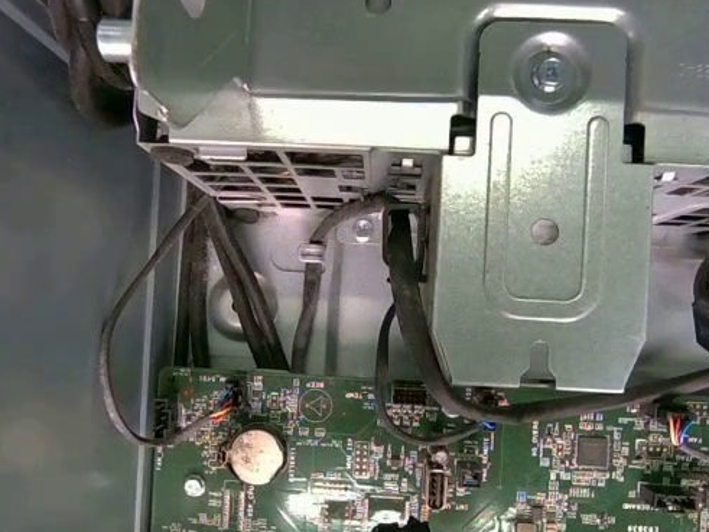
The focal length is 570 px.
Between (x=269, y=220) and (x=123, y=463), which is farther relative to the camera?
(x=269, y=220)

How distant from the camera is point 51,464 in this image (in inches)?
5.90

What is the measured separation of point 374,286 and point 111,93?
0.116 m

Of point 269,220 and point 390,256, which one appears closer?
point 390,256

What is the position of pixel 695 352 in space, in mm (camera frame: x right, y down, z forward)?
(132, 33, 219)

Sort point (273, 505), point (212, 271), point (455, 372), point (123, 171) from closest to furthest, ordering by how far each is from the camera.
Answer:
point (455, 372), point (123, 171), point (273, 505), point (212, 271)

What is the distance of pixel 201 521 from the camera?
0.683 ft

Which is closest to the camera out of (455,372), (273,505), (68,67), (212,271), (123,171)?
(455,372)

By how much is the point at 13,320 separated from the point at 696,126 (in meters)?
0.166

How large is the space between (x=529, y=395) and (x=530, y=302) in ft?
0.302

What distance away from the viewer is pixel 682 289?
0.728ft

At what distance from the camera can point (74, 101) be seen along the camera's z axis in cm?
15.2

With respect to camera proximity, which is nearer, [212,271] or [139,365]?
[139,365]

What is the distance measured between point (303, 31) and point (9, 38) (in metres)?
0.066

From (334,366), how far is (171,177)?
0.312 ft

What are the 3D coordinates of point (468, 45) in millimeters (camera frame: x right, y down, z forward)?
(26, -51, 135)

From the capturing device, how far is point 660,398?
196mm

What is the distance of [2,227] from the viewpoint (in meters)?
0.130

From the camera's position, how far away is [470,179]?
5.20 inches

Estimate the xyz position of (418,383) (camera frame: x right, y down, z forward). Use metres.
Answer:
(0.023, 0.043, 0.209)

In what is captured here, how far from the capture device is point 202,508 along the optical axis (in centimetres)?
20.9

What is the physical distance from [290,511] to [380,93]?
0.152m

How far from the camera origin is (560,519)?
0.203 m
